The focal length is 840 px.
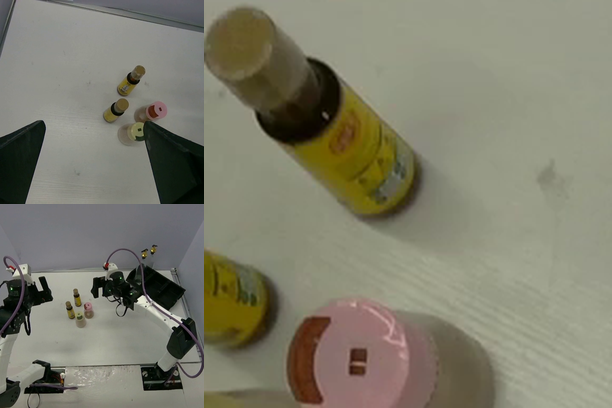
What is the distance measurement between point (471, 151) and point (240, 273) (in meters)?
0.127

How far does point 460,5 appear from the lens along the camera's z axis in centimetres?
44.2

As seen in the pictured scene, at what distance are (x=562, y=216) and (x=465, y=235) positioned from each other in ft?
0.155

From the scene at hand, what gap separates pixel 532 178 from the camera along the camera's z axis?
0.401 meters

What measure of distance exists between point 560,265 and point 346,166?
111mm

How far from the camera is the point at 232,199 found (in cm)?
44.6

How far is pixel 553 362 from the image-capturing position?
0.372m

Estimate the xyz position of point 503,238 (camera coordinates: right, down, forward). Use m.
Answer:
(0.045, 0.017, 0.397)

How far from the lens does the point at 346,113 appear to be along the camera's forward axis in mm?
331

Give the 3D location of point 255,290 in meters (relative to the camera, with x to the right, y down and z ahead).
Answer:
(-0.073, 0.042, 0.401)

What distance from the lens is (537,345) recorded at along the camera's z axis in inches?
14.82

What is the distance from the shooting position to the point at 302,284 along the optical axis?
1.376 ft

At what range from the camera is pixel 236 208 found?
0.443 m

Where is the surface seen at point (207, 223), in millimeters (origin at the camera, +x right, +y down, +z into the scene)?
(-107, 11, 446)

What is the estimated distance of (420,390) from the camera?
0.947ft
